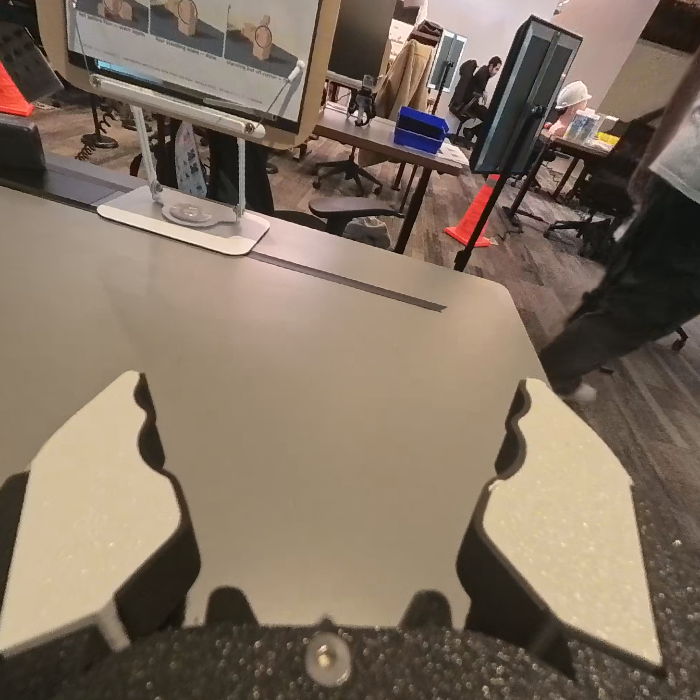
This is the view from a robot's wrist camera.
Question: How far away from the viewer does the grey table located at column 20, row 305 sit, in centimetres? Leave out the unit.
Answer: 37.7

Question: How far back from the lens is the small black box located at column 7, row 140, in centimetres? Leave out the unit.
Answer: 58.5

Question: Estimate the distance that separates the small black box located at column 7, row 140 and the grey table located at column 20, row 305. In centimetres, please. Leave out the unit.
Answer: 37.8

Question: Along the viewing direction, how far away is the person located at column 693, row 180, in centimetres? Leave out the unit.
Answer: 121.2

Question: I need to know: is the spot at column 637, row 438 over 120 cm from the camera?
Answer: Yep

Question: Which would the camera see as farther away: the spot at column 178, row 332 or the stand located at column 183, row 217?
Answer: stand located at column 183, row 217

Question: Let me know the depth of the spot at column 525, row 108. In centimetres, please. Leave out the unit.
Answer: 112.5

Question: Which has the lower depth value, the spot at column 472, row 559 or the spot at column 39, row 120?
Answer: spot at column 472, row 559

